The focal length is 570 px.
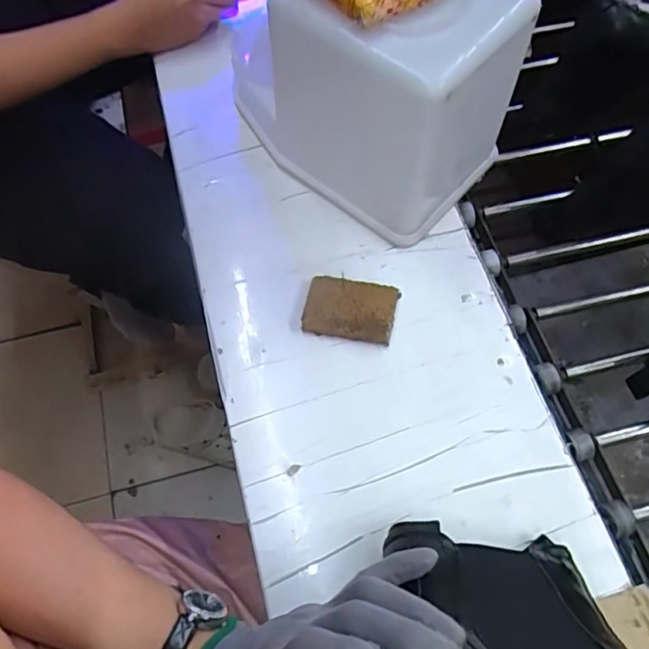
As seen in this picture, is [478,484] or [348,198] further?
[348,198]

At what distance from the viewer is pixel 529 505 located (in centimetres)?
39.9

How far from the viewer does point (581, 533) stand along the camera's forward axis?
392mm

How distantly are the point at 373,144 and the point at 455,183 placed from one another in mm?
89

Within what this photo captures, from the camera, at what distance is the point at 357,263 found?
1.613ft

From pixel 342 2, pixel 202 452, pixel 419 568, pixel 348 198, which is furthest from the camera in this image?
pixel 202 452

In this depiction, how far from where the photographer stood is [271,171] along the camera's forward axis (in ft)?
1.793

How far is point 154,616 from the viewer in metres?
0.323

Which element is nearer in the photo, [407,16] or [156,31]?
[407,16]

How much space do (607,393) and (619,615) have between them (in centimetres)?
31.5

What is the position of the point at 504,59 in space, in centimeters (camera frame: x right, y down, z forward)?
(12.7, -18.8, 40.6)

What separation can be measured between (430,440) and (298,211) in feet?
0.771

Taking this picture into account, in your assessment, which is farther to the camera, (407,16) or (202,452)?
(202,452)

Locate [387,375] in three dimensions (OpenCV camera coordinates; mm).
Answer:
(49, 39, 443)

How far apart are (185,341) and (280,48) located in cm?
91.2

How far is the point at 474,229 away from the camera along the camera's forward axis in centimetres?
56.5

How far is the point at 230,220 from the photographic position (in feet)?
1.713

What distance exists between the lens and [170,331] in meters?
1.055

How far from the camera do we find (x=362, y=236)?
50.2 centimetres

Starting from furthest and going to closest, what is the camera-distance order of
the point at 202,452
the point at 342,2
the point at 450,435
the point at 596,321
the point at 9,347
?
1. the point at 9,347
2. the point at 202,452
3. the point at 596,321
4. the point at 450,435
5. the point at 342,2

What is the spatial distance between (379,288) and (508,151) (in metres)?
0.262

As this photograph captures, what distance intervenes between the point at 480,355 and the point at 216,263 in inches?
9.26

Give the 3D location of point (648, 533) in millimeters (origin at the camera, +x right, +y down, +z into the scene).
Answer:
(328, 212, 582)
